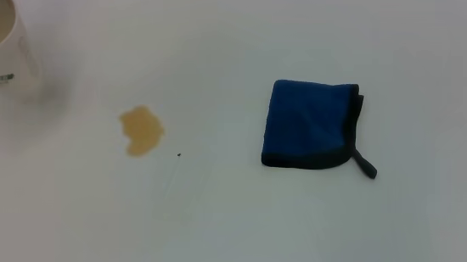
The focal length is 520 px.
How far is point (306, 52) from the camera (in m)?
0.68
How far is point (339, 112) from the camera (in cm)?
60.3
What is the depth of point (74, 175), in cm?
58.3
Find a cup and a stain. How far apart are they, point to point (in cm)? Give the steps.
Cup: pixel (19, 67), depth ≈ 54.6 cm
Stain: pixel (142, 127), depth ≈ 61.8 cm
Gap across the image ≈ 12.1 cm
Depth gap = 61.8 - 54.6 = 7.2 cm
Distance = sqrt(gap across the image^2 + depth gap^2) = sqrt(12.1^2 + 7.2^2) = 14.1 cm
